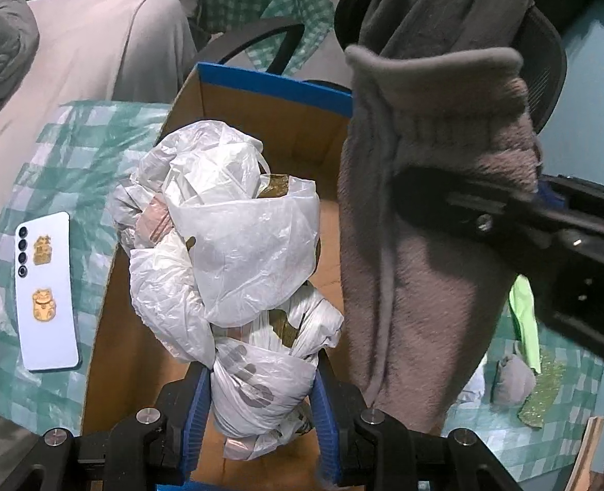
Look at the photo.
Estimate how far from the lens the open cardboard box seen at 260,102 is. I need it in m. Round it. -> about 0.25 m
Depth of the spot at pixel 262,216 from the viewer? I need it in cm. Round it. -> about 9 cm
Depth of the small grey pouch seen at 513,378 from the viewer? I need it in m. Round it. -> about 0.28 m
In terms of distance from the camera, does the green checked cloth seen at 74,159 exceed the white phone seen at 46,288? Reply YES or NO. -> YES
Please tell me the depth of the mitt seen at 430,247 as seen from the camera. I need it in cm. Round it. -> about 10 cm
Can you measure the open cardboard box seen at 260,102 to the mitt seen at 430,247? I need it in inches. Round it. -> about 8 in
